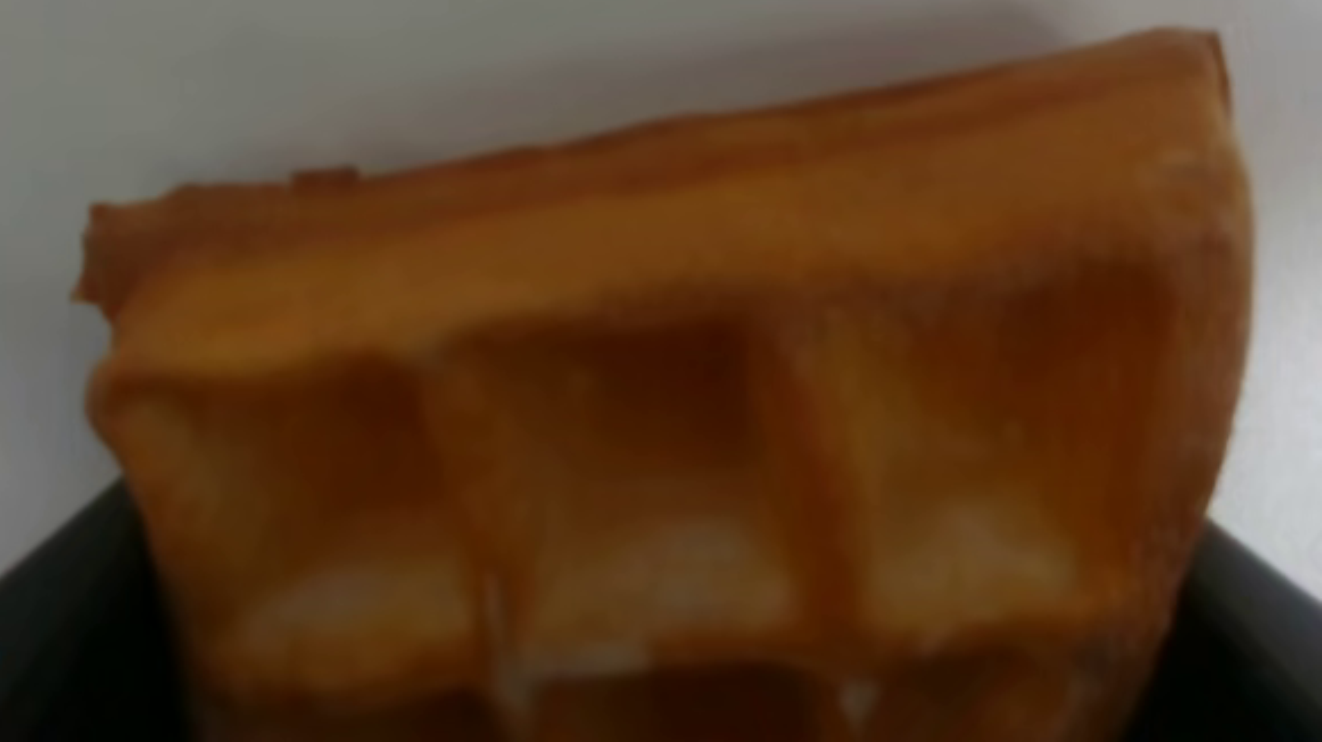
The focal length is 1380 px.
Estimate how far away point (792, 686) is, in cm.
9.0
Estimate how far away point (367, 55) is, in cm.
11.1
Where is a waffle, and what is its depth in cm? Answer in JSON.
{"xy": [686, 399], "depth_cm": 8.8}
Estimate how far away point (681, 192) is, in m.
0.091
